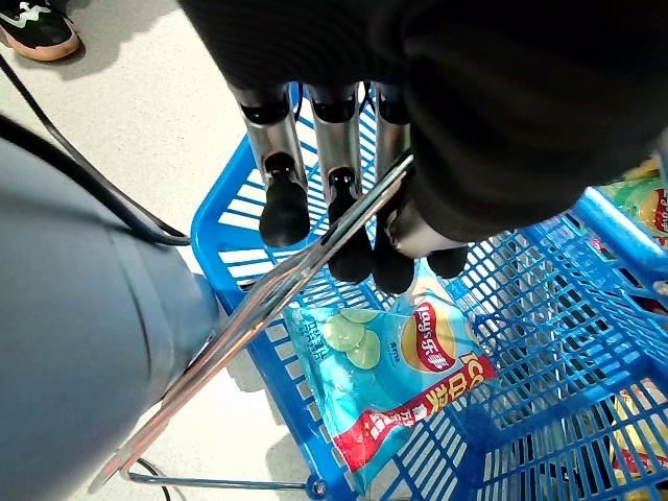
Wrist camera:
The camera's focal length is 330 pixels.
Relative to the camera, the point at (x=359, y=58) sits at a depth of 6.7 cm.
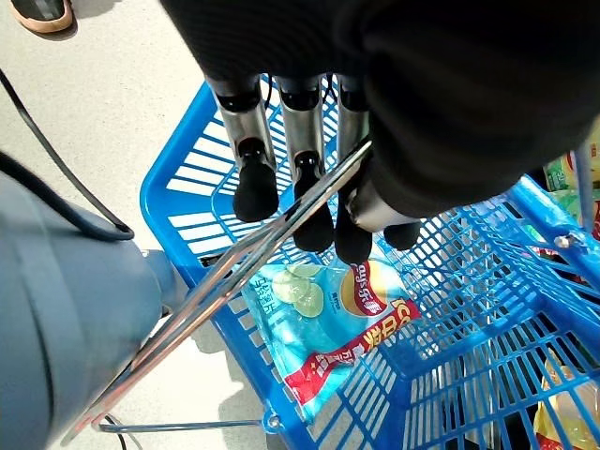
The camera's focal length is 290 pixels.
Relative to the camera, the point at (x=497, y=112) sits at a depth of 4.9 cm.
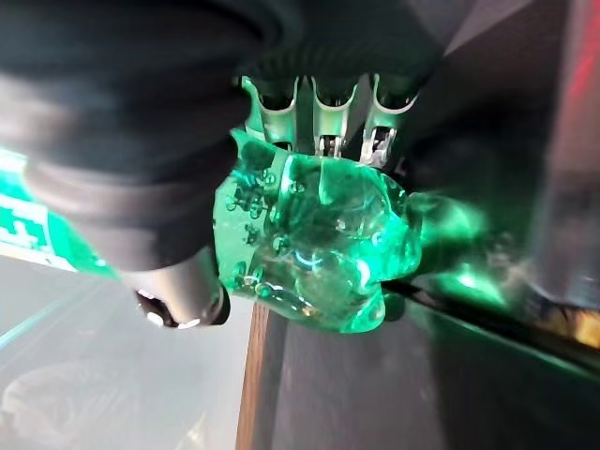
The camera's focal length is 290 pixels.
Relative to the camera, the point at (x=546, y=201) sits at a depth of 10.0 cm.
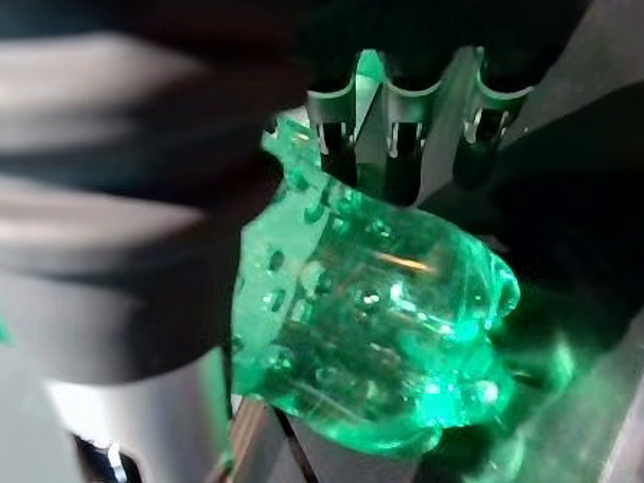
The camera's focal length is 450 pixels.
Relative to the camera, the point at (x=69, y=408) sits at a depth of 6.7 cm.
